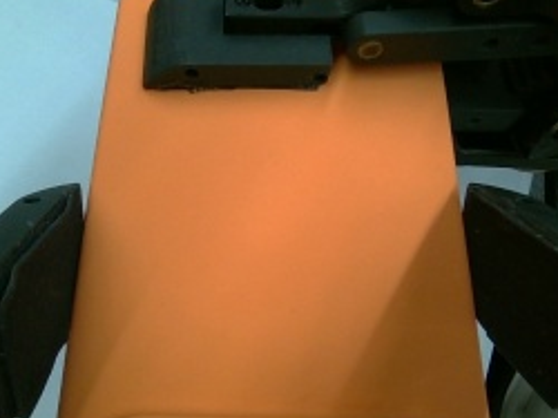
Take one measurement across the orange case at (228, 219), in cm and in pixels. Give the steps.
Actual size: about 6.8 cm
Opposite edges: (88, 219), (458, 219)
Size in the image = 458 - 88 = 370 px
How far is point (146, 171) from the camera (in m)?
0.091
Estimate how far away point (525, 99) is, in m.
0.118
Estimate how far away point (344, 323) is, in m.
0.083
